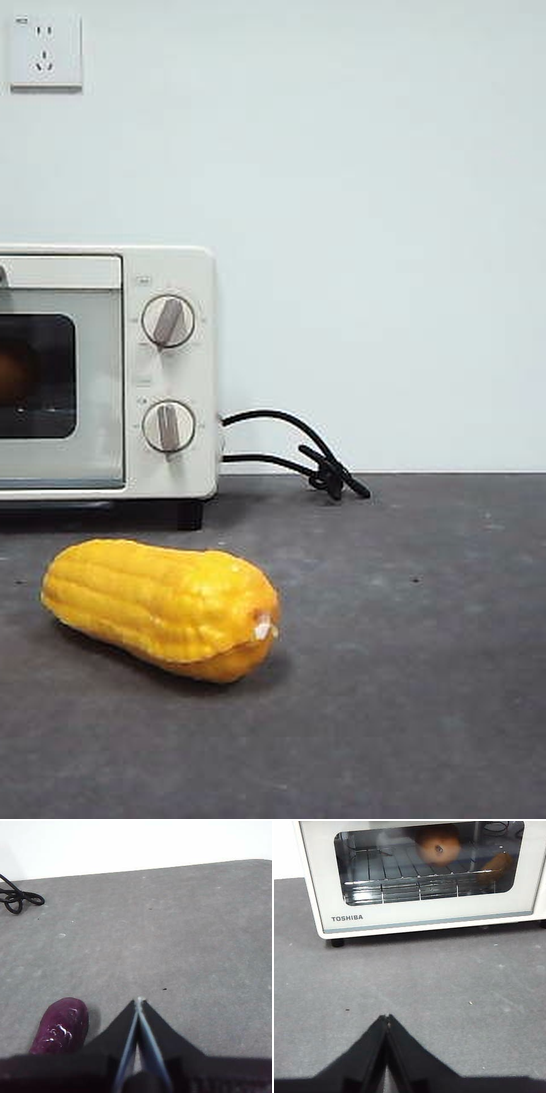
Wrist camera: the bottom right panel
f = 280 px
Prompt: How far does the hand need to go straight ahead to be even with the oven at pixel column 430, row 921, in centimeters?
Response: 27.5

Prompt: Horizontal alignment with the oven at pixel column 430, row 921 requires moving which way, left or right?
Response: right

